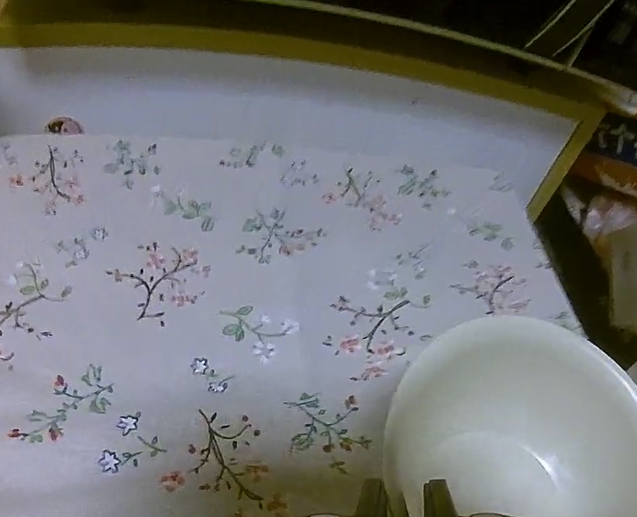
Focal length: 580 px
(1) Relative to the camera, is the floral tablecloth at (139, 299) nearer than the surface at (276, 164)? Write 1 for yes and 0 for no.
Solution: 1
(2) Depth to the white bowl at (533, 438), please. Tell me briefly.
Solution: About 0.202 metres from the camera.
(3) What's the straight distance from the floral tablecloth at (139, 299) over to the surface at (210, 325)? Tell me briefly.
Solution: That's roughly 0.040 metres.
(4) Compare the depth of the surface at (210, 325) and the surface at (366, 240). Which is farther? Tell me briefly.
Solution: It would be the surface at (366, 240).
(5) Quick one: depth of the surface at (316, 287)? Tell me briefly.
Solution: Depth: 0.322 metres.
